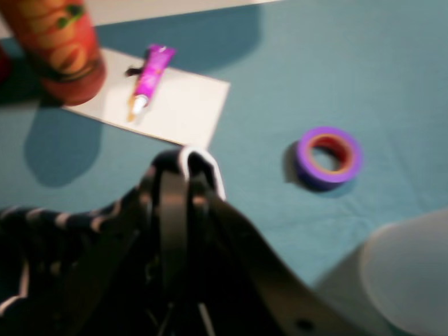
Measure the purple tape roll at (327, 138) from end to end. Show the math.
Physical size ≈ 5.1 cm
Edges: (296, 158), (361, 158)
Apparent size = 361 − 296 = 65 px
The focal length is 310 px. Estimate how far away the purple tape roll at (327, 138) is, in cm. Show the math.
Distance = focal length × physical size / apparent size = 310 × 5.1 / 65 = 24.3 cm
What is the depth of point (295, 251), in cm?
23.6
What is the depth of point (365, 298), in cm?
22.4
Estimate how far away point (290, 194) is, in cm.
25.2
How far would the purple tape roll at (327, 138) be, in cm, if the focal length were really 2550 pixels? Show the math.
Distance = focal length × physical size / apparent size = 2550 × 5.1 / 65 = 200.1 cm
